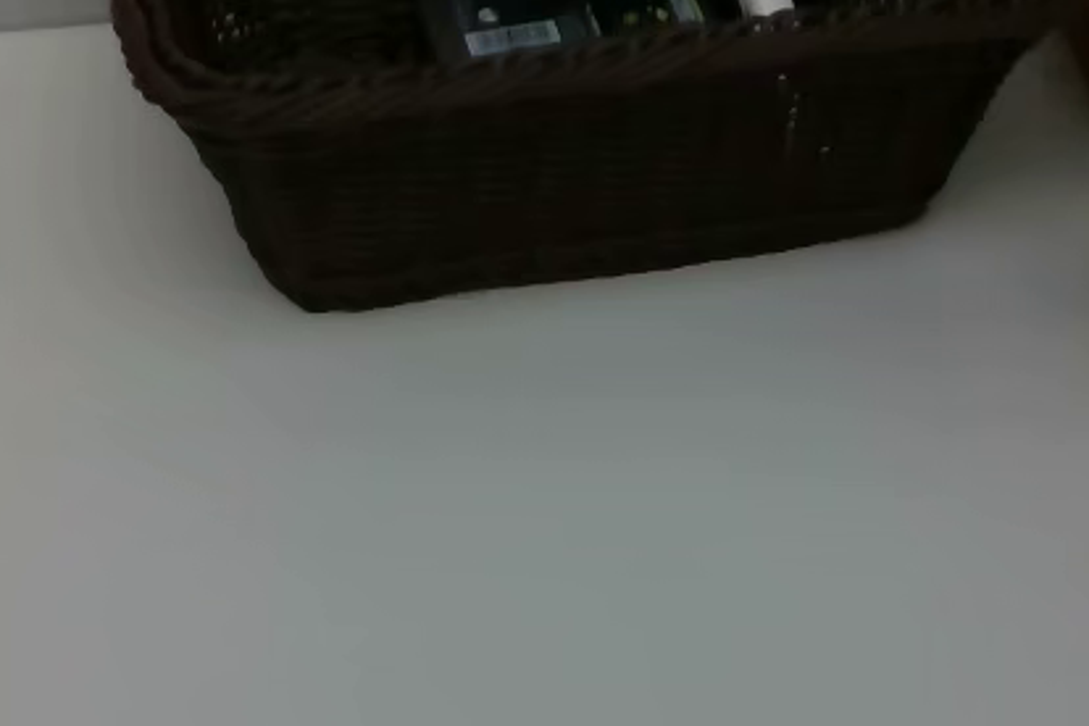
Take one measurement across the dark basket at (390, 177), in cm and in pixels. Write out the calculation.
Actual size ≈ 25.5 cm
Edges: (188, 131), (971, 131)
Size in the image = 971 - 188 = 783 px
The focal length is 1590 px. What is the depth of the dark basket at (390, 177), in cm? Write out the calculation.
Distance = focal length · actual size / size in the image = 1590 · 25.5 / 783 = 51.8 cm
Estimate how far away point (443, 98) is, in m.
0.461
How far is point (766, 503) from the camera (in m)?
0.498
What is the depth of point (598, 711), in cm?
45.0
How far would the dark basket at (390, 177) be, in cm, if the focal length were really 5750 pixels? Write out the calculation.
Distance = focal length · actual size / size in the image = 5750 · 25.5 / 783 = 187.3 cm
